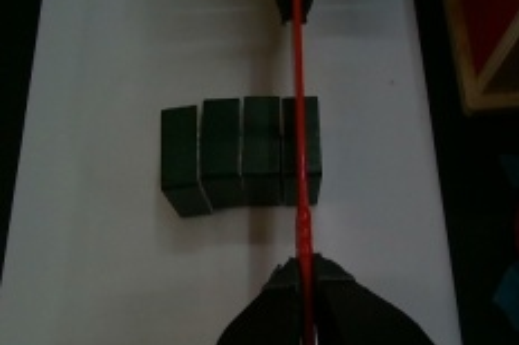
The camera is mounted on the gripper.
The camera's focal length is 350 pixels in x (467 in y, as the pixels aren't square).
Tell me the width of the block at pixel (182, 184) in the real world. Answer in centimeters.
around 2.1 centimeters
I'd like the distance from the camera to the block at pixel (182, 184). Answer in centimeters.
around 18.6 centimeters
